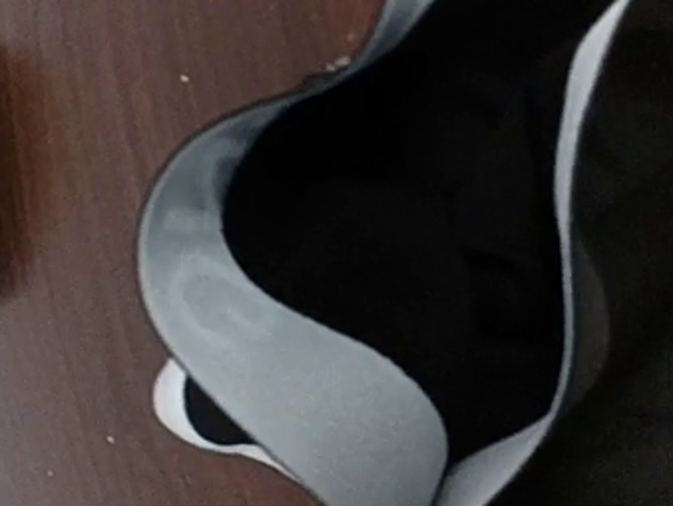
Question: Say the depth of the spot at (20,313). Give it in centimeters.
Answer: Looks like 31.9 cm.

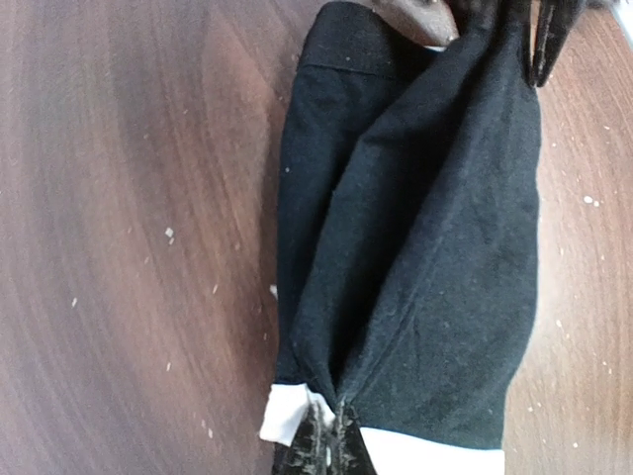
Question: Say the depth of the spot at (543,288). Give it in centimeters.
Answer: Looks like 13.2 cm.

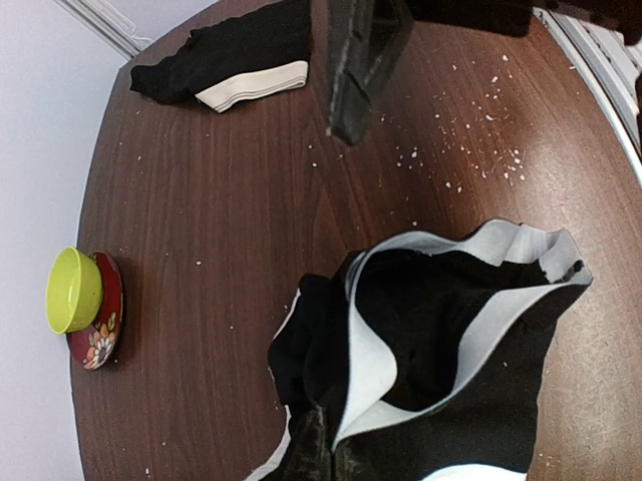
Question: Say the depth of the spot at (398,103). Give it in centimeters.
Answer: Looks like 28.8 cm.

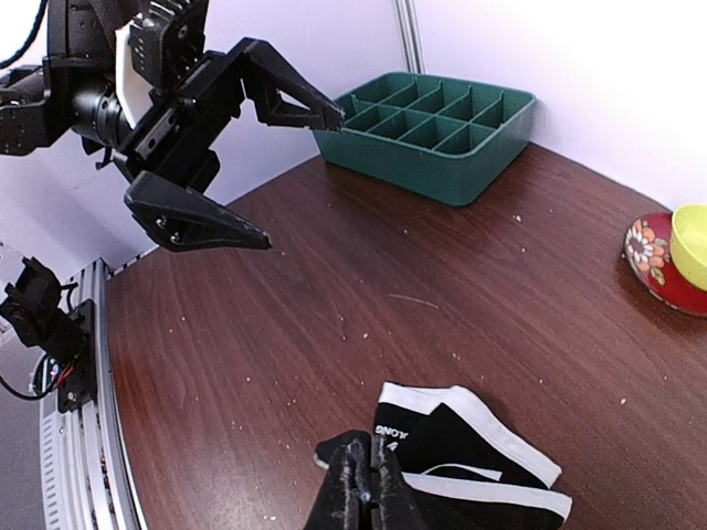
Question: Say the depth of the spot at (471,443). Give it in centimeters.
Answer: Looks like 25.7 cm.

